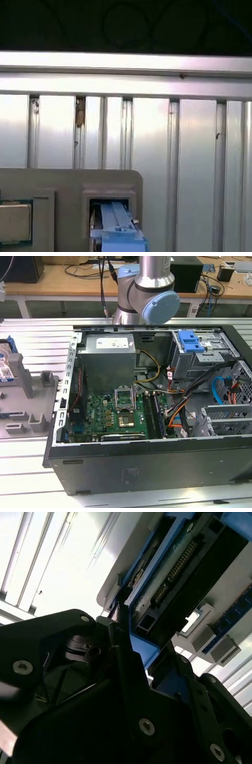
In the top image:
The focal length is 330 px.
At what distance from the camera does the processor chip at [10, 223] appear in cm? Just the number. Answer: 25.0
At what distance from the camera does point [143, 107] appear in cm? Just the number. Answer: 28.6
At what distance from the camera does point [244, 8] appear in cm? Just the number. Answer: 117.6
At what distance from the camera does point [151, 176] appear in cm? Just the number. Answer: 28.0
At what distance from the camera does point [170, 195] appear in cm? Just the number. Answer: 28.1
At what distance from the camera does point [200, 180] appear in cm? Just the number. Answer: 28.4
Order point [147, 17] and point [142, 128] by distance to the camera: which is closest? Answer: point [142, 128]
